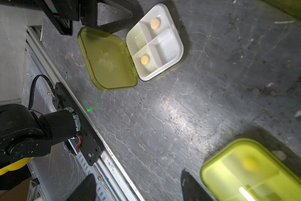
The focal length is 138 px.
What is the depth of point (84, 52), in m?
0.152
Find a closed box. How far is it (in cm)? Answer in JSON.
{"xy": [260, 182], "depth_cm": 12.7}
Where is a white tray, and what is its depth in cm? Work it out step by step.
Location: (155, 41)
Edge pixels: (142, 17), (165, 70)
Size in pixels = sqrt((165 - 142)**2 + (70 - 17)**2) = 58 px
True size ~ 6.6 cm
Distance = focal length * true size / size in pixels = 138 * 6.6 / 58 = 15.7 cm
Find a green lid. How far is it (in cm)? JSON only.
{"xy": [107, 59], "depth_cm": 17.1}
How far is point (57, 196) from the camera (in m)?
0.478
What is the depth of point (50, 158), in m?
0.457
